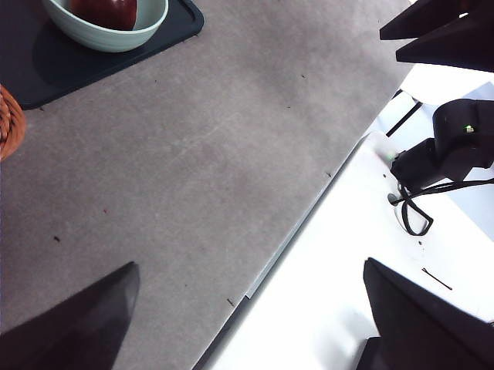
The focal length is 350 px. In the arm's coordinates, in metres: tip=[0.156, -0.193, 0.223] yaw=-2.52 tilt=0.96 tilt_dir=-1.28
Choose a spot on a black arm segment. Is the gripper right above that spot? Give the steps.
Black arm segment: pixel (455, 146)
Where the gripper would land: (148, 340)
Error right in the image ~ 0.309 m
Error up in the image ~ 0.213 m
Image right, in the arm's axes = (cos(yaw), sin(yaw)) = (cos(-2.52), sin(-2.52)) = (-0.813, -0.582)
Image up, in the arm's axes = (-sin(yaw), cos(yaw)) = (0.582, -0.813)
Move = error right * image right + error up * image up = 0.309 * (-0.813, -0.582) + 0.213 * (0.582, -0.813) = (-0.127, -0.353) m
Target = tip + move = (0.156, -0.193) + (-0.127, -0.353) = (0.029, -0.546) m
Length of the move = sqrt((-0.127)**2 + (-0.353)**2) = 0.375 m
Lined up (within 0.02 m)? 0.375 >= 0.02, so no
